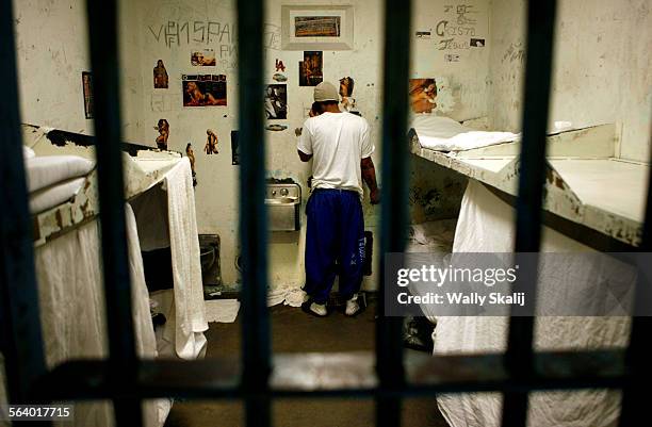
Input: Measure longest side of the hanging white sheet at [186, 268].
A. 7.4 ft B. 3.4 ft C. 1.6 ft
Output: B
Input: depth of the hanging white sheet at [186, 268]
A. 7.3 ft B. 12.3 ft
Output: B
